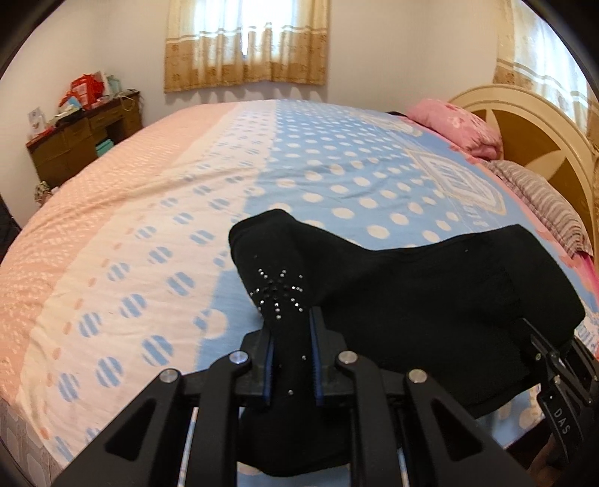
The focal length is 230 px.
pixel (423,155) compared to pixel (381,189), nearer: Pixel (381,189).
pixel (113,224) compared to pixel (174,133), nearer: Pixel (113,224).
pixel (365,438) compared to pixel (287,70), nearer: Pixel (365,438).
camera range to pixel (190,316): 19 cm.
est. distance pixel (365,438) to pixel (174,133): 84 cm.
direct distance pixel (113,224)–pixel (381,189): 45 cm.
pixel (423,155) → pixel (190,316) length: 74 cm.
